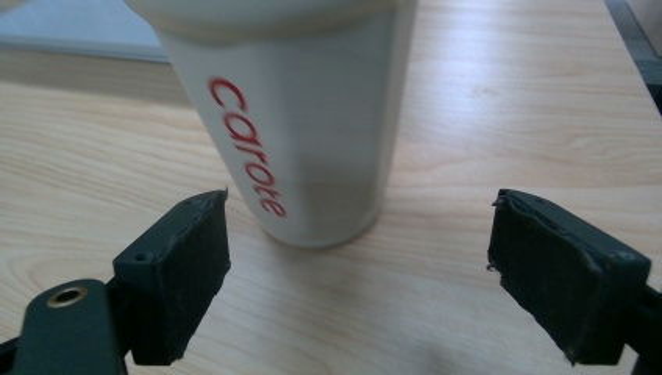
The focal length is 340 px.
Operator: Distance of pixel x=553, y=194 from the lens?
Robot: 7.1 in
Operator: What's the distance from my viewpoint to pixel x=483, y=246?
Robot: 6.6 in
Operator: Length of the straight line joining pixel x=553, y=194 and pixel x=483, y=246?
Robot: 2.1 in
